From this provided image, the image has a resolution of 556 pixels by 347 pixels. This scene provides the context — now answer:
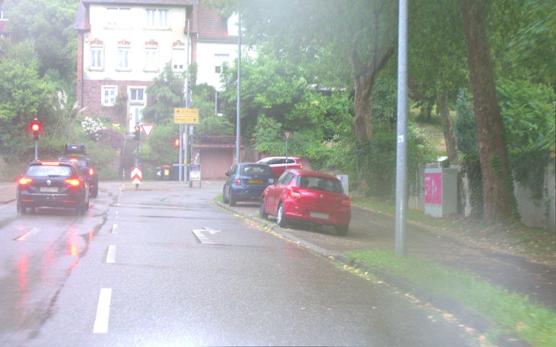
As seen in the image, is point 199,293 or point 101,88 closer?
point 199,293

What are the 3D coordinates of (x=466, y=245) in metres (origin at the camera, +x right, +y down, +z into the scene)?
(4.53, 1.77, 23.57)

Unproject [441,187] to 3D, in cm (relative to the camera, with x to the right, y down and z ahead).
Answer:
(544, 56, 3263)

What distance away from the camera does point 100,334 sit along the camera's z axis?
342 inches

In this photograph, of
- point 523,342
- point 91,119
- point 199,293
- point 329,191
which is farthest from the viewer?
point 91,119

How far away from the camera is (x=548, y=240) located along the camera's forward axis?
23.4 metres

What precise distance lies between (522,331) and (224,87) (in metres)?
70.0

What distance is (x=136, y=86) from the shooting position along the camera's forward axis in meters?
77.5

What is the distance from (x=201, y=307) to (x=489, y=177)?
20.5m

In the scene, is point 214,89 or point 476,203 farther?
point 214,89

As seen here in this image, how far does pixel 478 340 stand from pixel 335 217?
48.5 feet

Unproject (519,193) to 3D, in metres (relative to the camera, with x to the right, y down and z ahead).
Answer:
(6.09, 0.59, 24.85)

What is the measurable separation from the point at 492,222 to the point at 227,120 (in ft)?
159

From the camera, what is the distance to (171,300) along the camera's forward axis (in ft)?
35.5

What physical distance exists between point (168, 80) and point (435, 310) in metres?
65.5

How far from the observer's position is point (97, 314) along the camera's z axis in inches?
387

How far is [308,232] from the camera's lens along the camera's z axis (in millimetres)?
24145

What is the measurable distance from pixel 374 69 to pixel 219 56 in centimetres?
3897

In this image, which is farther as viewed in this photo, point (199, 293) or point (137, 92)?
point (137, 92)

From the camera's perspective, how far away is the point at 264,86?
235 ft

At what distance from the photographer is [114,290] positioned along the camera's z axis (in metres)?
11.5

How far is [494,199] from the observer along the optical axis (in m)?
25.0

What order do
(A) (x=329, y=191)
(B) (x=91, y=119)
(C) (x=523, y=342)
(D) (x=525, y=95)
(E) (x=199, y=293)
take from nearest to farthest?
(C) (x=523, y=342), (E) (x=199, y=293), (A) (x=329, y=191), (D) (x=525, y=95), (B) (x=91, y=119)
